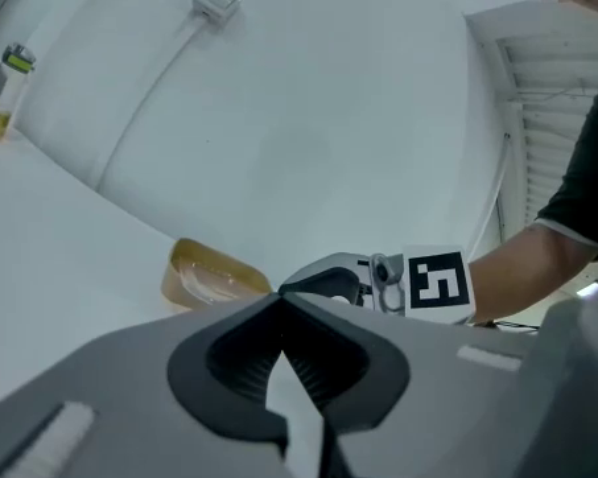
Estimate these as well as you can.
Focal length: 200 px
How much greater is the camera distance to the white wall near <326, 60> than to point <168, 36>? Tell me briefly.
Looks like 16.5 cm.
How much greater is the camera distance to point <351, 207> than to point <391, 295>? Tell me briefly.
Looks like 43.7 cm.
How much greater is the camera distance to point <413, 227> than to point <434, 270>? Tell me briefly.
Looks like 66.8 cm.
Estimate how far from the lens point <132, 143> is. Tell me briefly.
About 31.3 cm.
Estimate, in the real 3D scene, the distance from point <272, 126> to the white wall near <326, 60>. Answer in a sentence.
That's roughly 25.4 cm.
please estimate depth for point <272, 126>
Tell me briefly.
42.7 cm, roughly.
what's the real distance point <132, 143> to point <391, 295>
Answer in a sentence.
It comes to 53.0 cm.
